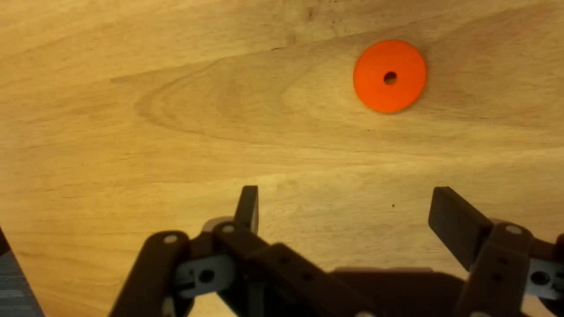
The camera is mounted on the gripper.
The distance between the lens and the spot at (167, 205) is 23.2 cm.
The depth of the spot at (45, 282) exceeds that of the spot at (137, 298) by 20.1 cm.
As the crow flies, the spot at (137, 298) to the spot at (167, 205) is 15.7 cm.
In this photo, of the spot at (56, 203) and the spot at (70, 44), the one closer to the camera is the spot at (70, 44).
The photo places the spot at (333, 193) at a depth of 20.8 cm.
From where the picture was taken, the spot at (352, 146) is about 19.5 cm away.
